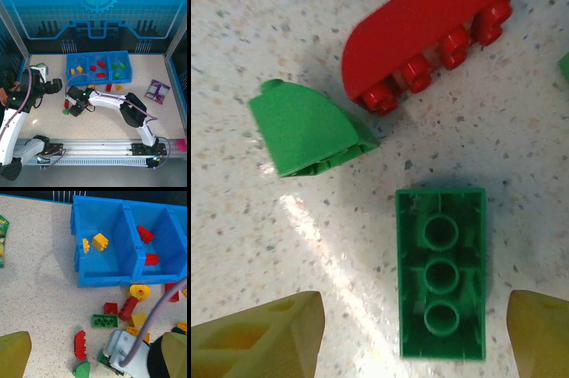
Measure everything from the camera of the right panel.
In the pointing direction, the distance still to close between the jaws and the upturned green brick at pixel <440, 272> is 26 millimeters.
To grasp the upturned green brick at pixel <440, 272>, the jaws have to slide right.
